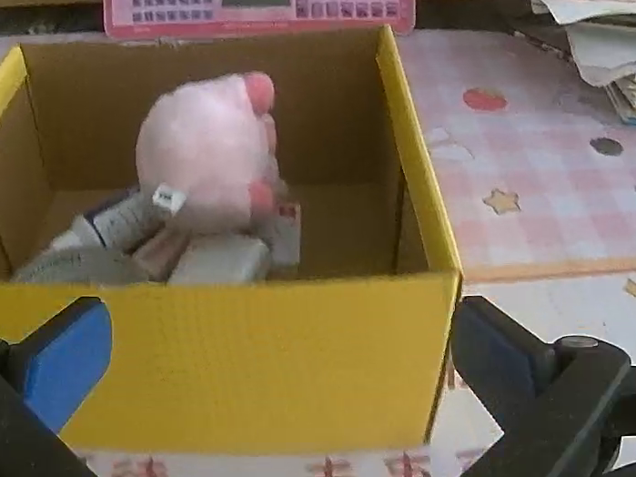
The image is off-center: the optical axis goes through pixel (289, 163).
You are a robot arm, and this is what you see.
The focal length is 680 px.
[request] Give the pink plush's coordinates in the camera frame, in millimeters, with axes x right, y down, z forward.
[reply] (-34, -2, 338)
